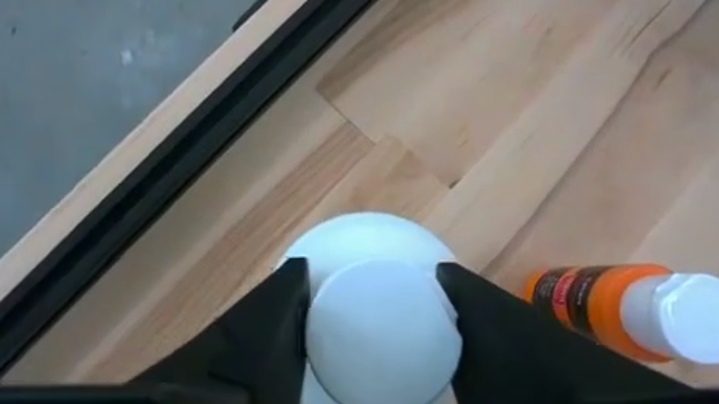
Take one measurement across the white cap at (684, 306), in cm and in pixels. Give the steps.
True span ≈ 2.5 cm
Endpoints: (684, 274), (684, 358)
Span in the image = 358 − 274 = 84 px
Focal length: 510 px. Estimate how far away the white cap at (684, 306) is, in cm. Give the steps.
Depth = focal length × true span ÷ span in the image = 510 × 2.5 ÷ 84 = 15.2 cm
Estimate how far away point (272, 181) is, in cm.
25.7
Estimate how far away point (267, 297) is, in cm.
8.6
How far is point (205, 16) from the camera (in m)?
1.180
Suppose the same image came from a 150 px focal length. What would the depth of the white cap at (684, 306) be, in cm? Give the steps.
Depth = focal length × true span ÷ span in the image = 150 × 2.5 ÷ 84 = 4.5 cm
